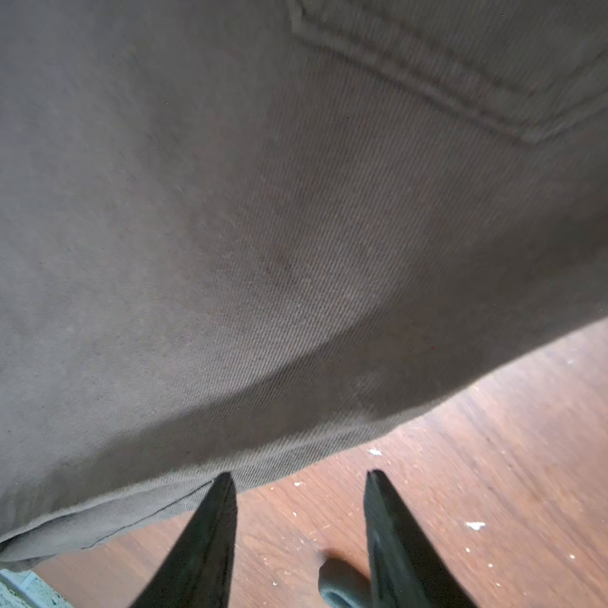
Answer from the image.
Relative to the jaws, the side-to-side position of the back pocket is 49 mm right.
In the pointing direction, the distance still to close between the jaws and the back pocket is 31 mm.
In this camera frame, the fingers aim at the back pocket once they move up.
